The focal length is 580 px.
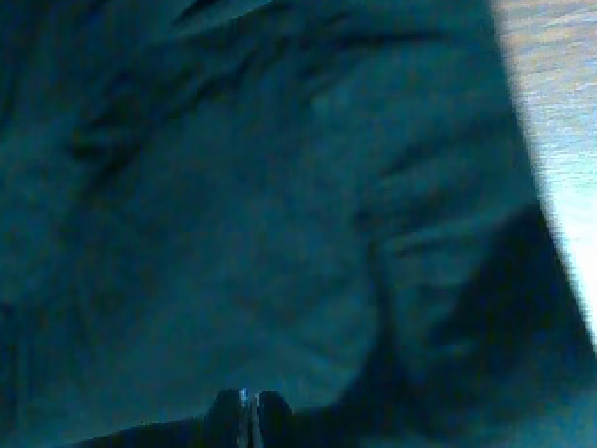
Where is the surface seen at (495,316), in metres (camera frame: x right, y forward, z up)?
(0.069, 0.210, -0.032)

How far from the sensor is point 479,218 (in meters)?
0.202

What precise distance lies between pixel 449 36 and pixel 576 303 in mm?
104

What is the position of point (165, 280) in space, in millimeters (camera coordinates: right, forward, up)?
(-48, 206, -21)

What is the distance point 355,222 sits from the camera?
200 millimetres

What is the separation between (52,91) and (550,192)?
0.175m

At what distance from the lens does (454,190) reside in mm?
198

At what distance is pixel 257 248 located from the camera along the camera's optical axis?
203 millimetres

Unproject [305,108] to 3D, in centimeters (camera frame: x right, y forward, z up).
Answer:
(0.2, 19.0, 3.8)

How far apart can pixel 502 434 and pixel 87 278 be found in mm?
162

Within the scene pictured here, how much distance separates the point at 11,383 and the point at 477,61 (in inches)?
8.31

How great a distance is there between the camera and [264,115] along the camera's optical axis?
7.55 inches

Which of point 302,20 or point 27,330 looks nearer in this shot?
point 302,20

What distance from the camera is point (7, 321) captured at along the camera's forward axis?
220 mm

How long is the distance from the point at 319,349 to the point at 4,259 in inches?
4.96

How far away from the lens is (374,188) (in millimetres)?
197

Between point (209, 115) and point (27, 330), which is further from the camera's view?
point (27, 330)

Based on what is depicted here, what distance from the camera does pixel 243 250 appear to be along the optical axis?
0.203 m

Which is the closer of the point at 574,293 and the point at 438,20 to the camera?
the point at 438,20

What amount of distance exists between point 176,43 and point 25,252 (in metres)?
0.100

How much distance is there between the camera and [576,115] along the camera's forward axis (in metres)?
0.193
